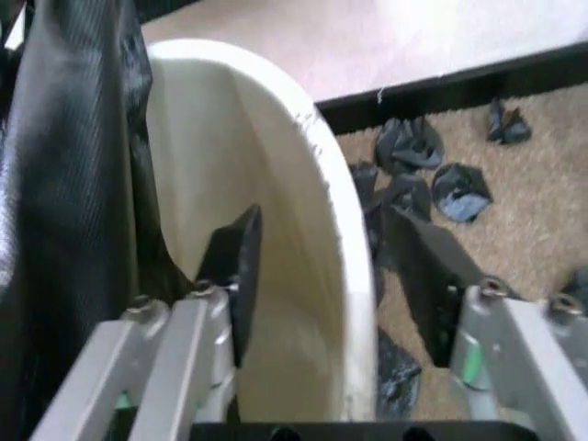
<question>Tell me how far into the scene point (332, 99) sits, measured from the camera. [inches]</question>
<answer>16.0</answer>
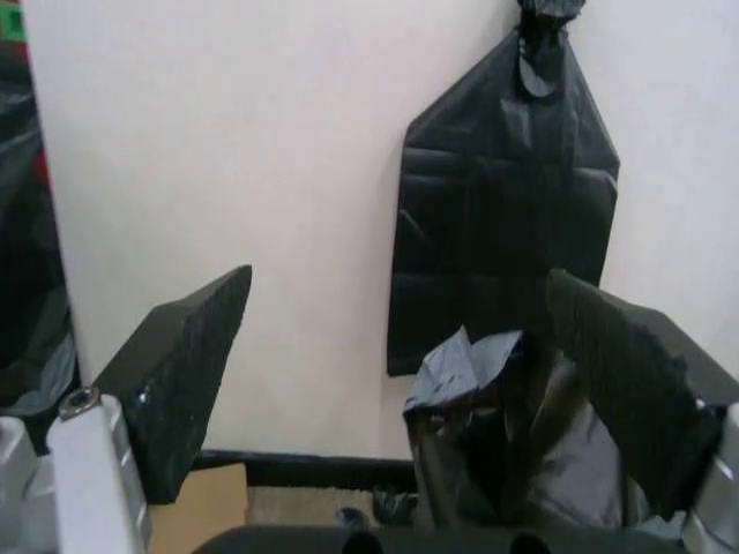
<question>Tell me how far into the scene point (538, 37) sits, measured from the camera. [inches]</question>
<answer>17.0</answer>
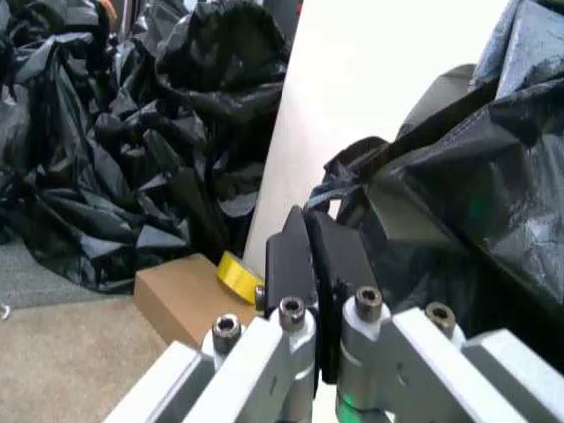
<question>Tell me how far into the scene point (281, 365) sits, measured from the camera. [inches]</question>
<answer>3.0</answer>
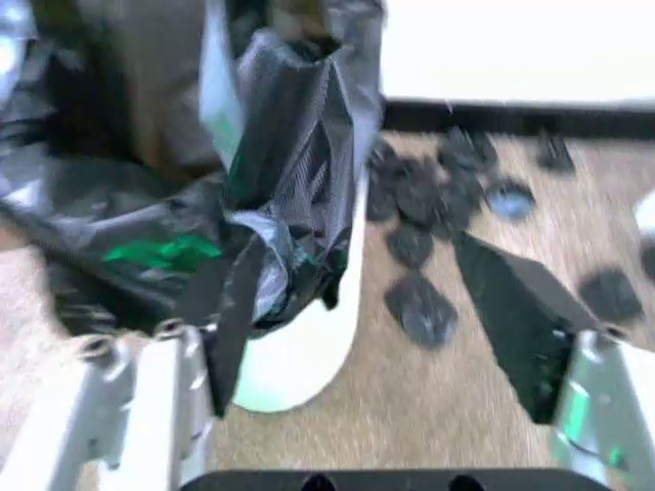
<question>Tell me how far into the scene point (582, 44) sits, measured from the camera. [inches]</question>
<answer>17.3</answer>
